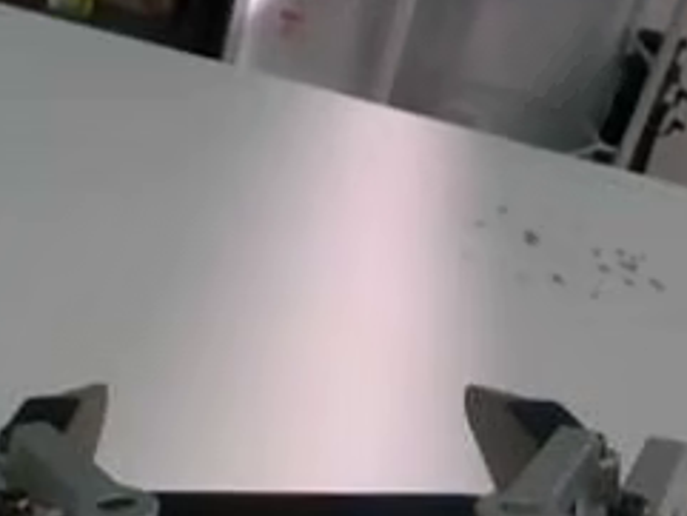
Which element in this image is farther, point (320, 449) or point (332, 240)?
point (332, 240)

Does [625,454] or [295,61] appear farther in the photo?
[295,61]

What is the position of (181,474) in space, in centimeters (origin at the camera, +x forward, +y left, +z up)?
(31.7, 5.5, -7.2)

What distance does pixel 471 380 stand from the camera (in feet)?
1.35

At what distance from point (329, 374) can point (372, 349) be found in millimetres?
31

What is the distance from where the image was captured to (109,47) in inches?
25.37

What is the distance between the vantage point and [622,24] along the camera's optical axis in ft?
6.11

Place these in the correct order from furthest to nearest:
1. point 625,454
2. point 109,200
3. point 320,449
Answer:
point 109,200 > point 625,454 > point 320,449

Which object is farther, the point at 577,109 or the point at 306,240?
the point at 577,109

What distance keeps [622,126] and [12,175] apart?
1559 mm

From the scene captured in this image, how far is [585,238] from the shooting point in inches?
22.31

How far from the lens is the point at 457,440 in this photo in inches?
14.73

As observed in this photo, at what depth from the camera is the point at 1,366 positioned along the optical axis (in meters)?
0.34

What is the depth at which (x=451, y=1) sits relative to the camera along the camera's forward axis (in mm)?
1812

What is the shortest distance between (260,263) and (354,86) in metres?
1.22

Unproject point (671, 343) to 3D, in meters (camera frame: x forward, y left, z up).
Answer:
(0.484, -0.159, -0.041)

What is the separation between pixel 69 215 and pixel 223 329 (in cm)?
10.3

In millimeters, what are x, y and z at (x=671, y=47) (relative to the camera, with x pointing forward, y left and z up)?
(1591, -534, 349)

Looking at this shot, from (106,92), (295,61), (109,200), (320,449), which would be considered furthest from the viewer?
(295,61)

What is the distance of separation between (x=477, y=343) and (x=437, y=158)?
0.20 metres

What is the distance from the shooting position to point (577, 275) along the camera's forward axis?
1.715ft

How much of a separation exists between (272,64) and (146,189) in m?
1.18

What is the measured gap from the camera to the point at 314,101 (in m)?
0.65
